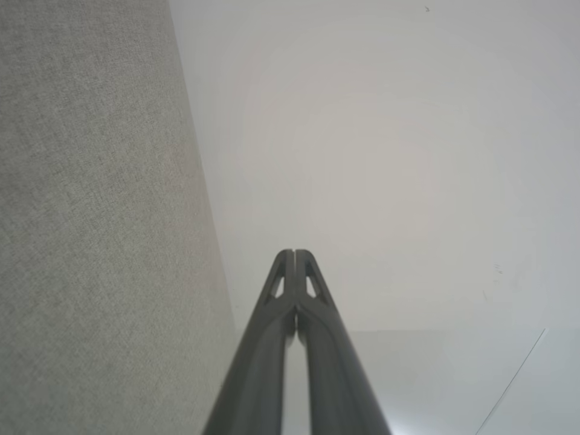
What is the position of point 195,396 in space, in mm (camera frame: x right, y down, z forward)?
(-110, 209, 349)

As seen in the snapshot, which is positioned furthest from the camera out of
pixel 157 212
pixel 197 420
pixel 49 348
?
pixel 197 420

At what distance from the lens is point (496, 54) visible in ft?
1.27

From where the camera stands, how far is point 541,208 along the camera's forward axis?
19.70 inches

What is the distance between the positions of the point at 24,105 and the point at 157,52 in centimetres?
16.9

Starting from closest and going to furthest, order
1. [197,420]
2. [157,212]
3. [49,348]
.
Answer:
[49,348] < [157,212] < [197,420]

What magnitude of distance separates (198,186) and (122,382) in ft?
0.73

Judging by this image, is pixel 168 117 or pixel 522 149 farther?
pixel 522 149

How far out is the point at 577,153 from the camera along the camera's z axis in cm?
44.3

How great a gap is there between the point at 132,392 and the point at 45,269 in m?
0.13

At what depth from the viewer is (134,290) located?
0.739 ft

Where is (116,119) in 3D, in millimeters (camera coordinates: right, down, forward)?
(-123, -70, 206)

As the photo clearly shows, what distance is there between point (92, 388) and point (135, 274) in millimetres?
76

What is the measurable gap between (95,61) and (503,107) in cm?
51.0

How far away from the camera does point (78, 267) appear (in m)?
0.17

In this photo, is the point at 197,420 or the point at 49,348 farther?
the point at 197,420

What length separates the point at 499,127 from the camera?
43.7cm

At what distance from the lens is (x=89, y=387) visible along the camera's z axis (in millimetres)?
182

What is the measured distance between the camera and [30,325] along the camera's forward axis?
14.3 cm

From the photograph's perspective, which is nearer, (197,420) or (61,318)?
(61,318)

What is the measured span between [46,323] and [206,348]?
0.26 meters

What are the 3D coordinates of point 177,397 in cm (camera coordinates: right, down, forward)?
(-11.3, 18.2, 30.1)

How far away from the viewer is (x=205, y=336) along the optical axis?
383 millimetres
